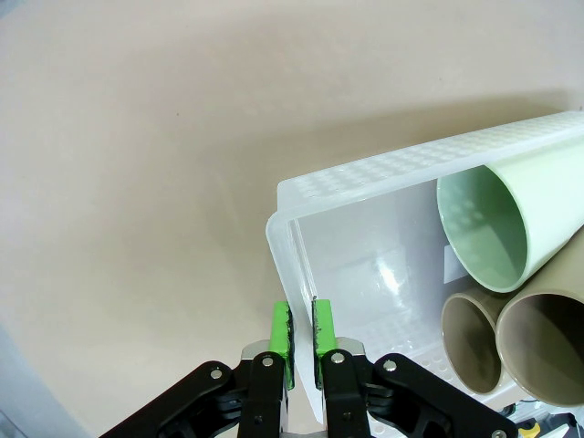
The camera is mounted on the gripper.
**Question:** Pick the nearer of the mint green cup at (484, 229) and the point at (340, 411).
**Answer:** point at (340, 411)

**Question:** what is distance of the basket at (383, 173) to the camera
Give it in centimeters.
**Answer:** 14.2

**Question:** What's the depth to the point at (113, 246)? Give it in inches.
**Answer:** 9.7

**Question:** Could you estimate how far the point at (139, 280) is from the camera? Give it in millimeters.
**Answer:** 260

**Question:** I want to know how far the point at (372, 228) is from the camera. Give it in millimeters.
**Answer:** 235

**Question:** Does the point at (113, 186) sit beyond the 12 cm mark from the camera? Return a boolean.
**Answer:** true

